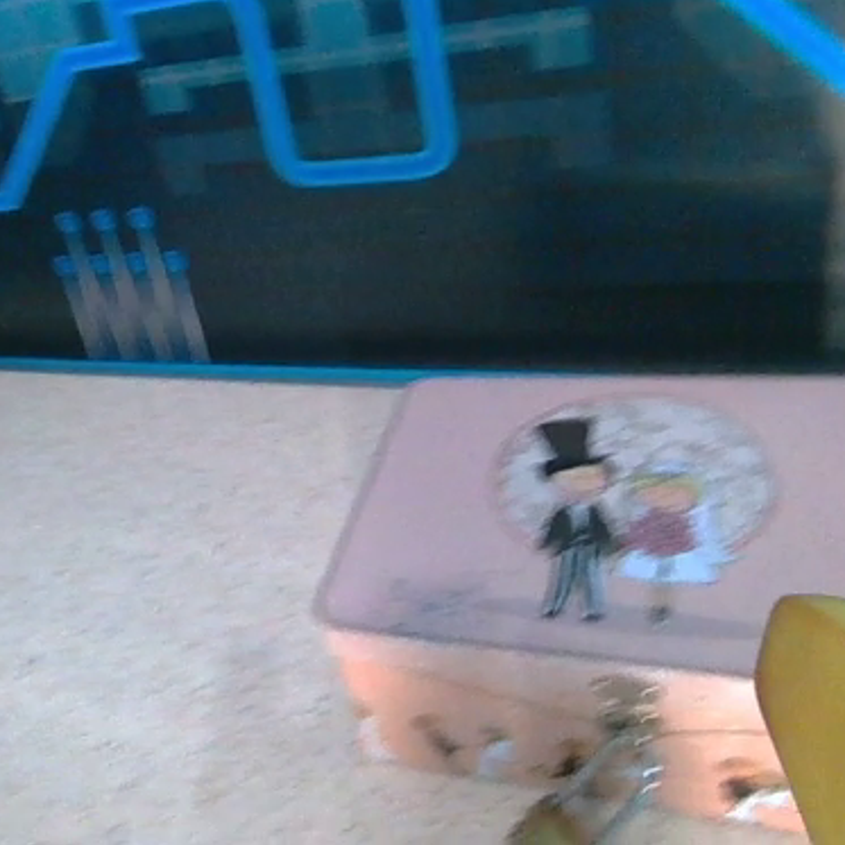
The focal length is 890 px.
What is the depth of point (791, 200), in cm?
51.3
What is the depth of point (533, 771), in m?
0.356
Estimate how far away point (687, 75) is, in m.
0.501
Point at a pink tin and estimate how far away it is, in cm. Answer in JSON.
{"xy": [558, 538], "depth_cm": 36.6}
